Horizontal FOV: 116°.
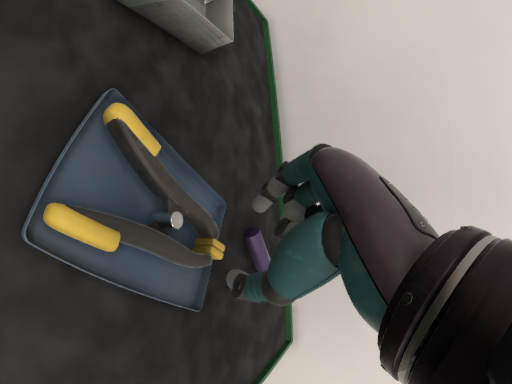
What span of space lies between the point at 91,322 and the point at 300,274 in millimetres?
143

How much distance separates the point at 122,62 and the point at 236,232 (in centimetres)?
22.8

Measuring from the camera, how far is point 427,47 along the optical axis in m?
0.33

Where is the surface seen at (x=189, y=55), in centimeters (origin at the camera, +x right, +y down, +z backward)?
(-7.5, -15.3, -25.0)

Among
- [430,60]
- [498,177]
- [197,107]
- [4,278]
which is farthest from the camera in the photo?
[430,60]

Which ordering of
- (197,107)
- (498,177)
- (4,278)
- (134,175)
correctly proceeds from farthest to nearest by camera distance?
(498,177) > (197,107) > (134,175) > (4,278)

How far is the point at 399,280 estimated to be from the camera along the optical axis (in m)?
0.06

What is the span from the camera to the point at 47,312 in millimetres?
104

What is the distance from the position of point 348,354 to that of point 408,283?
1.477 ft

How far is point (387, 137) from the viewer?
0.38 metres

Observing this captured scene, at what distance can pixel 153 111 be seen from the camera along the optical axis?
0.20 metres

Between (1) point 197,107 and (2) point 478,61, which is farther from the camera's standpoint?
(2) point 478,61

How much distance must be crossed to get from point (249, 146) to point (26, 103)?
292 mm

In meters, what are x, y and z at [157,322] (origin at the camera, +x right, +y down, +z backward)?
(-0.083, 0.110, -0.183)

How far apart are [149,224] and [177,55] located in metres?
0.18

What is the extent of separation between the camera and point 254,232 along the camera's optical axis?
318 mm

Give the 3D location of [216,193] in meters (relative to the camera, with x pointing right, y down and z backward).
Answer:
(-0.041, 0.002, -0.261)

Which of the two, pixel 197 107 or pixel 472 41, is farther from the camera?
pixel 472 41

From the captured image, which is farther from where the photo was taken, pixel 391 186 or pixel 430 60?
pixel 430 60

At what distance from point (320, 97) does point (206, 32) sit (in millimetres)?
264

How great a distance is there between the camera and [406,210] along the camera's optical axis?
0.272 feet

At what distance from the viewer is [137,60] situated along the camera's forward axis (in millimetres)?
184

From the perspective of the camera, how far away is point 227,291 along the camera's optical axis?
0.28 meters
